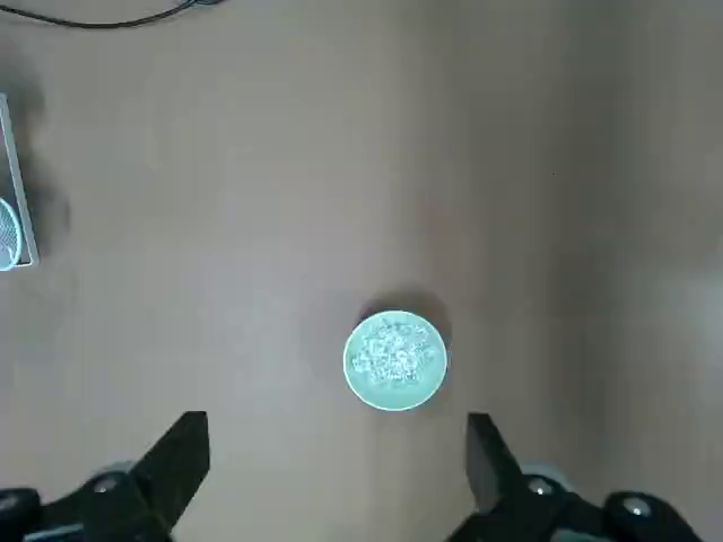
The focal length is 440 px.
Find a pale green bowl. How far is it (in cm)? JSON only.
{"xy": [394, 359], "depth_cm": 60.2}
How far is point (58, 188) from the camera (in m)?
0.595
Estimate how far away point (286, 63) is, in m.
0.579
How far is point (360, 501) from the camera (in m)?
0.644
